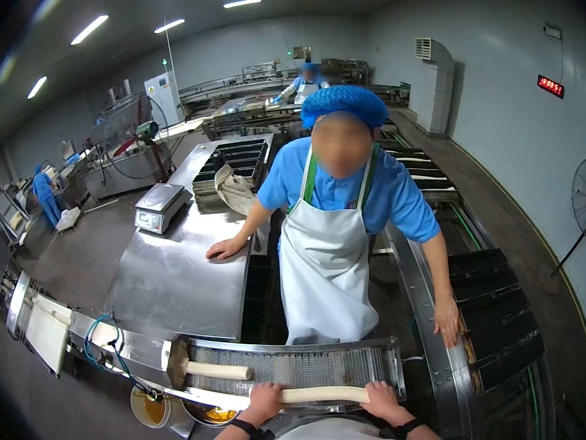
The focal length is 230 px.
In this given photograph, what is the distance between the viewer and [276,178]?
764mm

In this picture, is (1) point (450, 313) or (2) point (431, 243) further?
(2) point (431, 243)

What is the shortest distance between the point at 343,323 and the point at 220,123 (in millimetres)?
3039

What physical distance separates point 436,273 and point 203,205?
1.23 metres

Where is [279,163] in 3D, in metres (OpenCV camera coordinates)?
(-0.048, -0.189, 0.736)

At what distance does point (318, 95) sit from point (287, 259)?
65.7cm

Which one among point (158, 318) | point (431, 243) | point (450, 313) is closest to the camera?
point (450, 313)

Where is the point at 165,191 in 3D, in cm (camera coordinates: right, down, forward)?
(-74.8, -16.8, 115.9)

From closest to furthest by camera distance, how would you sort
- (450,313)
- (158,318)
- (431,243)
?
(450,313) < (431,243) < (158,318)

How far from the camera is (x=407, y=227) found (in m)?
0.68

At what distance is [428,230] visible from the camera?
0.64 metres

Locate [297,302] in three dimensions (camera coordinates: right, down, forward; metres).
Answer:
(0.013, 0.331, 0.866)

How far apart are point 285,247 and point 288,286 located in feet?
0.55

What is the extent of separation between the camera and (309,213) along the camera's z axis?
71.7 cm

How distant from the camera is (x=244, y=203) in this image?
1.15 metres

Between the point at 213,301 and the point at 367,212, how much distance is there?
65.1 cm

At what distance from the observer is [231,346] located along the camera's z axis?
0.66 metres

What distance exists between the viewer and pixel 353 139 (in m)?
0.48

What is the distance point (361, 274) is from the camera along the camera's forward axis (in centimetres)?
90.7

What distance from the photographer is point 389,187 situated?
64.4cm

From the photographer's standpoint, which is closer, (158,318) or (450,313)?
(450,313)

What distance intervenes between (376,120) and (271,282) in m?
0.98
